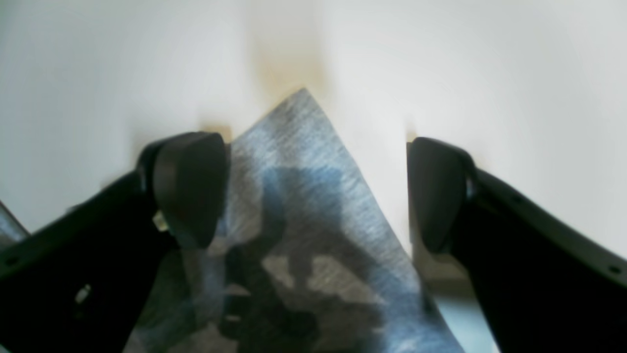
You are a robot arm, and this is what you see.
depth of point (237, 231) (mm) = 101
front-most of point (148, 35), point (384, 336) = point (384, 336)
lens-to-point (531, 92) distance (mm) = 107
